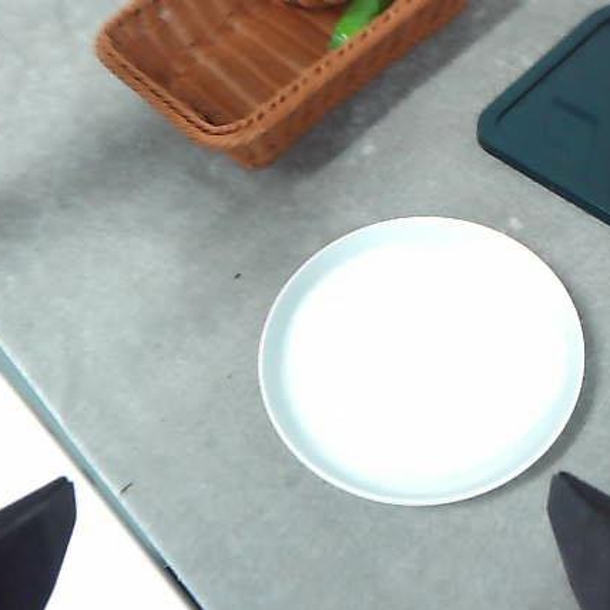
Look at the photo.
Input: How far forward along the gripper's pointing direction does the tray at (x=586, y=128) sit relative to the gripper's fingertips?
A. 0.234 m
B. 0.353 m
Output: B
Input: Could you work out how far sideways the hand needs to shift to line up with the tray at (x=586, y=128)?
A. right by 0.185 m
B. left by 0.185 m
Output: A
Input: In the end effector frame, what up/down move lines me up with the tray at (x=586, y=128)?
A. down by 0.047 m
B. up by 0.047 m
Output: B
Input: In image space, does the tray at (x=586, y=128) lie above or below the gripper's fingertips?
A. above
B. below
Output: A
